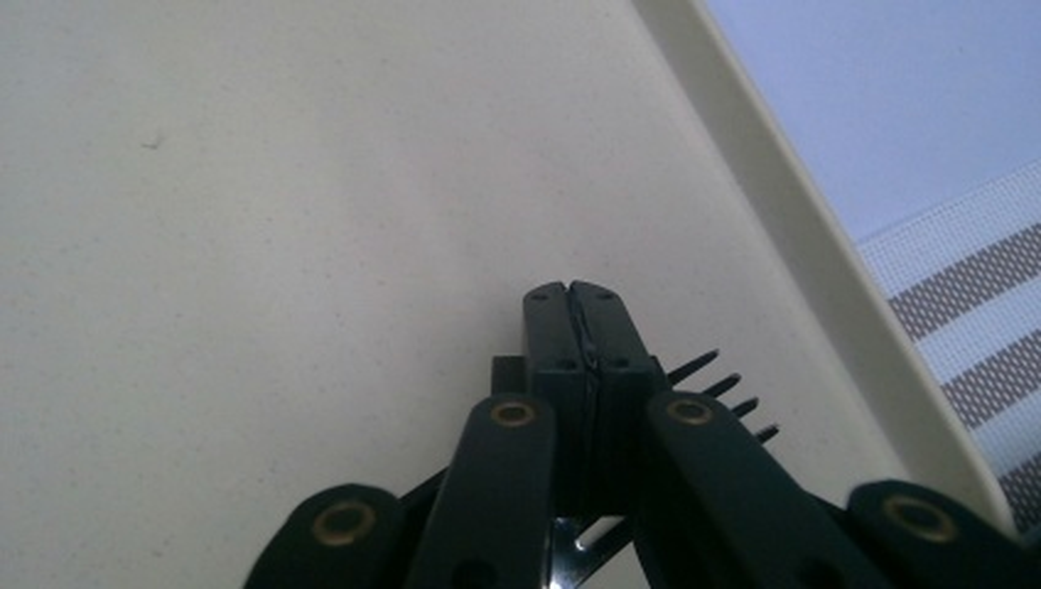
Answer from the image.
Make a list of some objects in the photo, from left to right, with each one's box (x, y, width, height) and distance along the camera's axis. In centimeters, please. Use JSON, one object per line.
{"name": "beige tray", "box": [0, 0, 1009, 587], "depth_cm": 11.3}
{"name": "striped woven placemat", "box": [859, 162, 182, 380], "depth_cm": 13.1}

